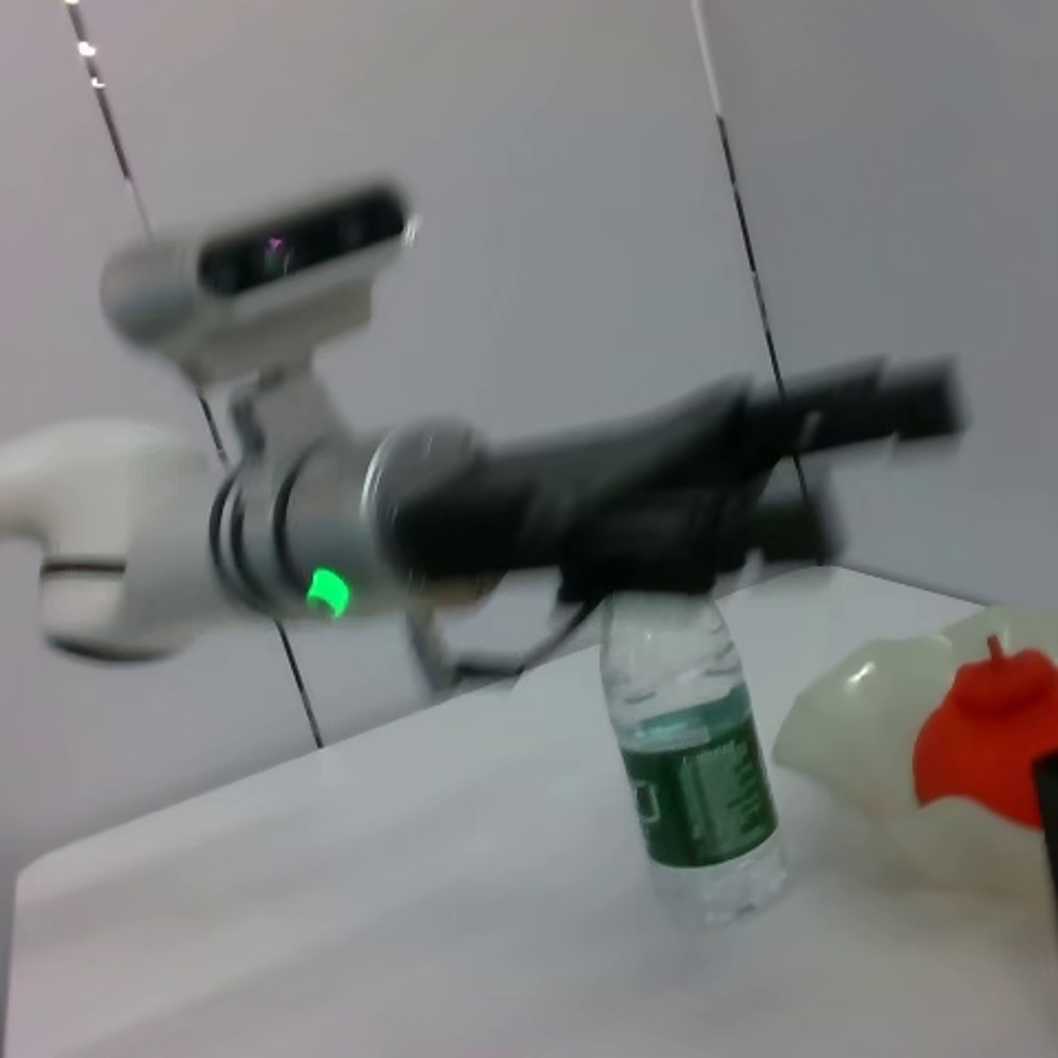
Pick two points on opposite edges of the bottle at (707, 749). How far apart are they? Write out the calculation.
Real span ~ 5.8 cm
Endpoints: (626, 772), (758, 736)
Apparent span = sqrt((758 - 626)**2 + (772 - 736)**2) = 137 px
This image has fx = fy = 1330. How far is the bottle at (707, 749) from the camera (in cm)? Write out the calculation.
Depth = focal length * real span / apparent span = 1330 * 5.8 / 137 = 56.3 cm
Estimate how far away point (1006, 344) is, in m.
0.754
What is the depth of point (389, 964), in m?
0.606
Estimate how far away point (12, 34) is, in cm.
78.6
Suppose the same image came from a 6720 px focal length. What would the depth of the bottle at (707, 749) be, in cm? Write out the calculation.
Depth = focal length * real span / apparent span = 6720 * 5.8 / 137 = 284.5 cm
